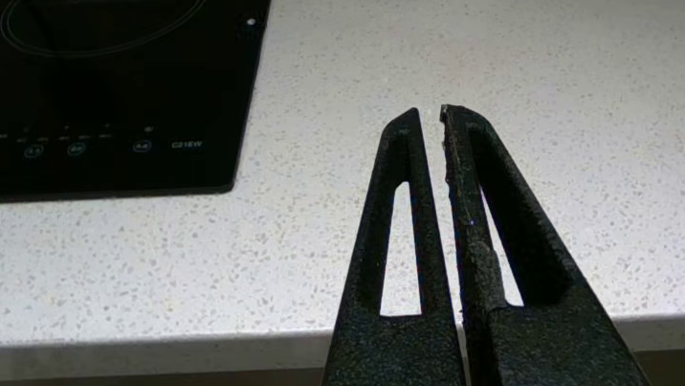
Along the camera's viewing axis, pixel 574,185 is 39.3 centimeters out.
Along the camera's viewing axis, pixel 269,69 is 50.1 centimeters out.
Along the camera's viewing axis, pixel 608,163 is 40.3 centimeters out.
Along the camera's viewing axis, pixel 25,299 is 37.1 centimeters out.
Along the camera's viewing axis, pixel 635,12 is 52.3 centimeters out.
Along the camera's viewing axis, pixel 47,162 is 43.9 centimeters out.
The camera is separated from pixel 146,60 by 51.4 centimeters.
